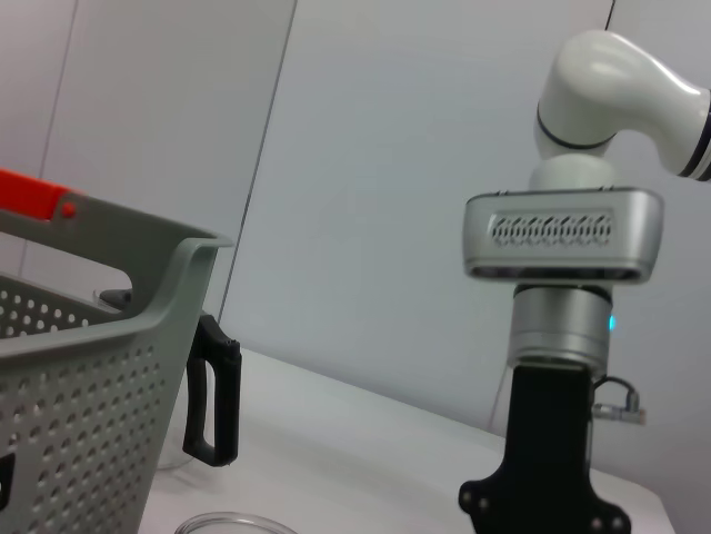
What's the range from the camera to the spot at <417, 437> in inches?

Approx. 29.1in

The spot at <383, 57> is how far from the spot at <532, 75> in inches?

Approx. 7.4in

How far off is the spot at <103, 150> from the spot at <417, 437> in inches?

Approx. 17.0in

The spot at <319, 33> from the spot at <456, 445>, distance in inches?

Approx. 21.6in

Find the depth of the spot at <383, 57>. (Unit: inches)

Approx. 34.5in

